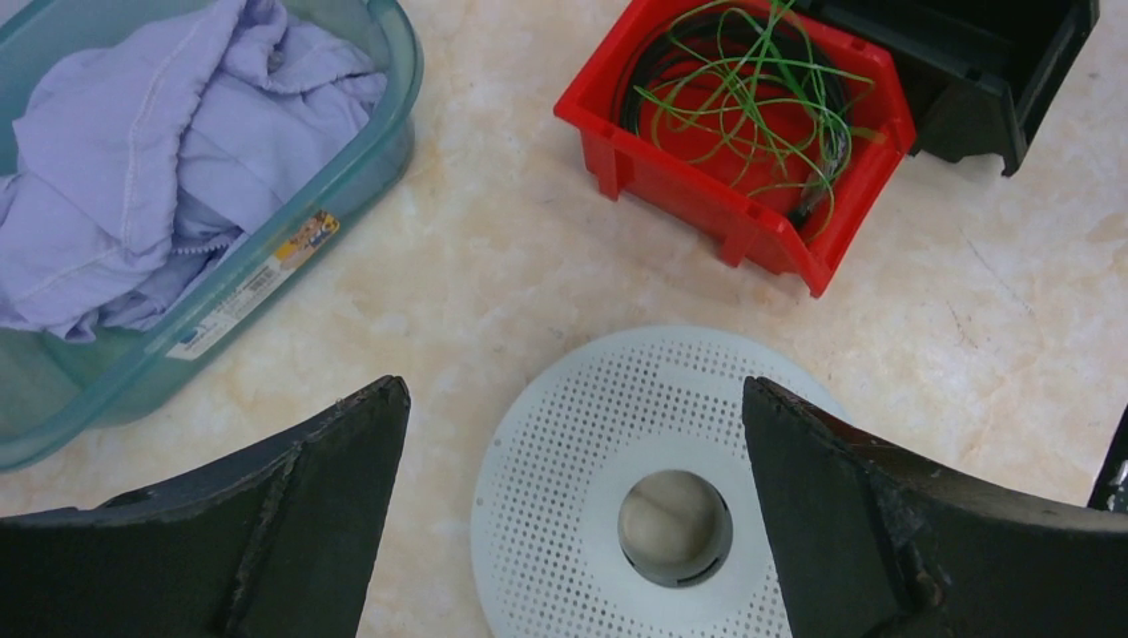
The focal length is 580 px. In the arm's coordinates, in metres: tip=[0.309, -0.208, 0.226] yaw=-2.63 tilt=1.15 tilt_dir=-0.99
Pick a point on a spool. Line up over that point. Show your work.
Spool: at (558, 457)
Where the gripper would land: (618, 434)
Gap right in the picture ≈ -0.029 m
Gap up in the picture ≈ -0.011 m
Picture right, in the arm's axes = (cos(yaw), sin(yaw)) = (cos(-2.63), sin(-2.63)) = (-0.872, -0.490)
Picture up, in the arm's axes = (-sin(yaw), cos(yaw)) = (0.490, -0.872)
Move = gap right * picture right + gap up * picture up = -0.029 * (-0.872, -0.490) + (-0.011) * (0.490, -0.872) = (0.020, 0.024) m
New position = tip + move = (0.309, -0.208) + (0.020, 0.024) = (0.329, -0.184) m
Distance to move = sqrt(0.020^2 + 0.024^2) = 0.031 m
Lined up to begin with (within 0.02 m)? 0.031 >= 0.02, so no
